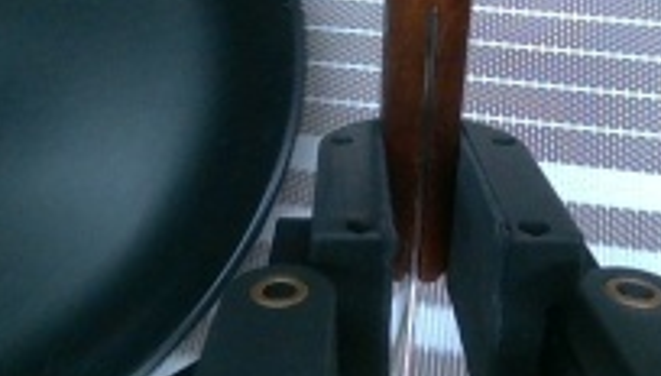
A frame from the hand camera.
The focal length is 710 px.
1. I want to know how far the point at (260, 153) is from the camera.
A. 7.2 inches
B. 3.9 inches
A. 7.2 inches
2. Less than 1.3 inches between the lens and the point at (533, 316)?
A. No
B. Yes
A. No
3. how far away is the point at (442, 186) from the camera in this shot
A. 4.0 inches
B. 8.4 inches
A. 4.0 inches
4. Find the distance between the point at (14, 192) and the camera.
A. 5.3 inches
B. 8.0 inches
B. 8.0 inches
5. How far back from the lens is the point at (37, 128)?
A. 5.0 inches
B. 13.7 inches
C. 8.3 inches
C. 8.3 inches
